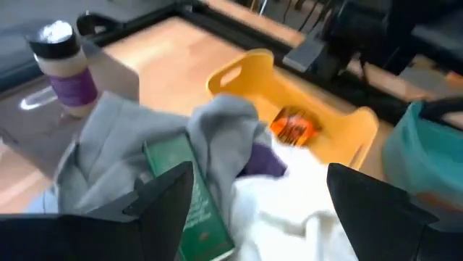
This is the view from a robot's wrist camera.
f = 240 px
Question: distance from fingertips to the grey cloth seen at (103, 163)? Answer in a sentence.
Answer: The gap between the jaw tips and the grey cloth seen at (103, 163) is about 102 mm.

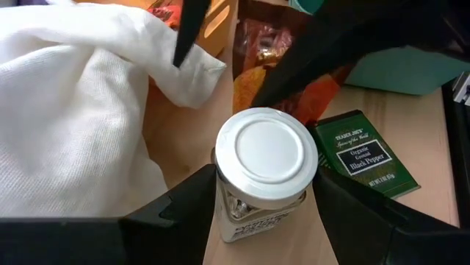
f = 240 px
Question: distance from fingertips to the taco seasoning packet seen at (272, 24)? Answer in a sentence.
Answer: The gap between the jaw tips and the taco seasoning packet seen at (272, 24) is about 90 mm.

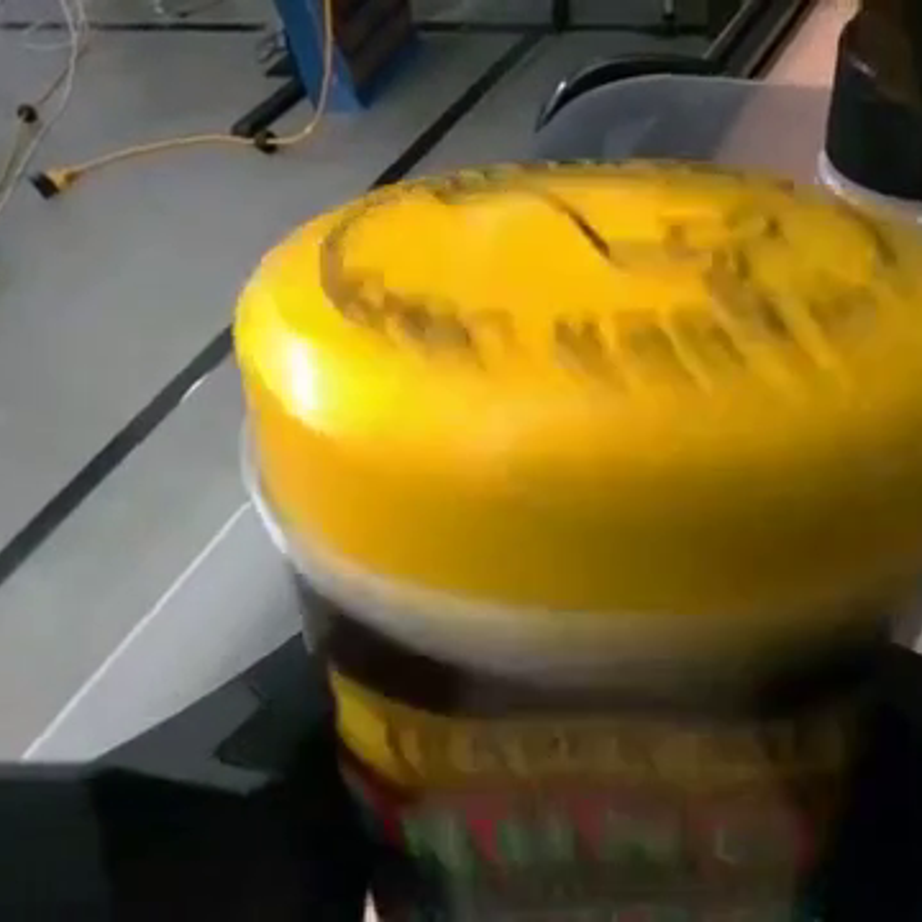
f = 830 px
Question: distance from fingertips to the yellow lid seen at (615, 375)? Answer in a sentence.
Answer: The gap between the jaw tips and the yellow lid seen at (615, 375) is about 61 mm.

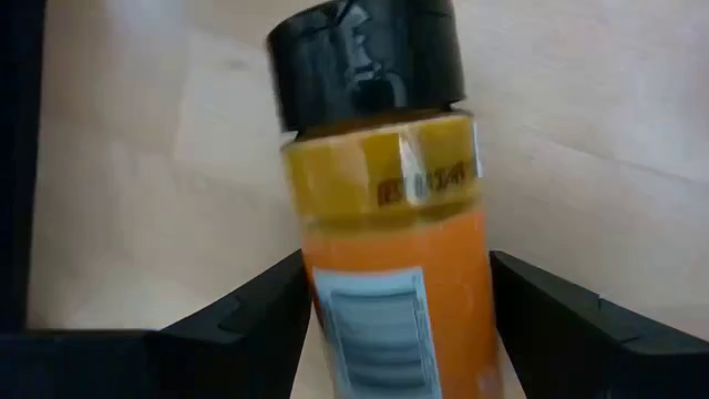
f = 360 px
Question: distance from fingertips to the orange bottle seen at (380, 156)? Answer in a sentence.
Answer: The gap between the jaw tips and the orange bottle seen at (380, 156) is about 50 mm.

